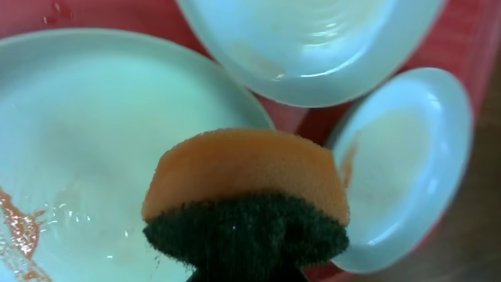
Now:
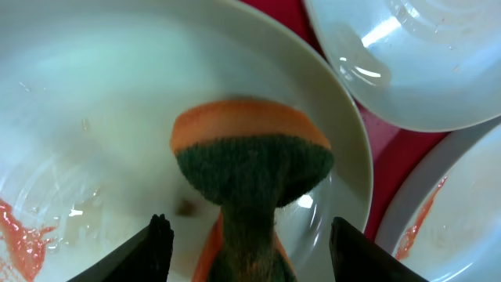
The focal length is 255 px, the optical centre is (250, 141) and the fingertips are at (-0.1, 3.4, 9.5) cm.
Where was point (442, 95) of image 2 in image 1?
[328, 81]
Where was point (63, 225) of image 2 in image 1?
[51, 209]
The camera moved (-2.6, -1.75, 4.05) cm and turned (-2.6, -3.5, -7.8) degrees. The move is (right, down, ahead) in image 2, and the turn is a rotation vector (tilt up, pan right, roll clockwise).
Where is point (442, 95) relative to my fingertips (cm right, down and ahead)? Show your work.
Same point in image 1: (328, 81)
Lens distortion: small
Without the rotation = (328, 81) rotated by (2.6, 3.5, 7.8) degrees = (355, 80)
Shift in x = 355 - 442 = -87 px
Pixels from centre = 355 - 250 = 105 px
Depth = (focal length × move right - pixels from centre × move ahead) / shift = (255 × (-2.6) - 105 × 4.05) / (-87) = (-663 - 425.25) / (-87) = -1088.25 / (-87) = 12.5 cm
Right of the camera = (x - centre x) × depth / focal length = (442 - 250) × 12.5 / 255 = 9.4 cm
Down from the camera = (y - centre y) × depth / focal length = (95 - 141) × 12.5 / 255 = -2.3 cm
Offset = (right, down, depth) - fingertips = (9.4, -2.3, 12.5) - (-0.1, 3.4, 9.5) = (9.5, -5.7, 3.0) cm
Would the fingertips close on that exact spot? no
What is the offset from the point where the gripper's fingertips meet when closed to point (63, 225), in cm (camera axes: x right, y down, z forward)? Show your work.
Same point in image 1: (51, 209)
Lens distortion: small
Without the rotation = (51, 209) rotated by (2.6, 3.5, 7.8) degrees = (70, 169)
Shift in y = 169 - 225 = -56 px
Pixels from centre = 169 - 141 = 28 px
Depth = (focal length × move down - pixels from centre × move ahead) / shift = (255 × (-1.75) - 28 × 4.05) / (-56) = (-446.25 - 113.4) / (-56) = -559.65 / (-56) = 10.0 cm
Right of the camera = (x - centre x) × depth / focal length = (63 - 250) × 10.0 / 255 = -7.3 cm
Down from the camera = (y - centre y) × depth / focal length = (225 - 141) × 10.0 / 255 = 3.3 cm
Offset = (right, down, depth) - fingertips = (-7.3, 3.3, 10.0) - (-0.1, 3.4, 9.5) = (-7.2, -0.1, 0.5) cm
Would the fingertips close on that exact spot? no
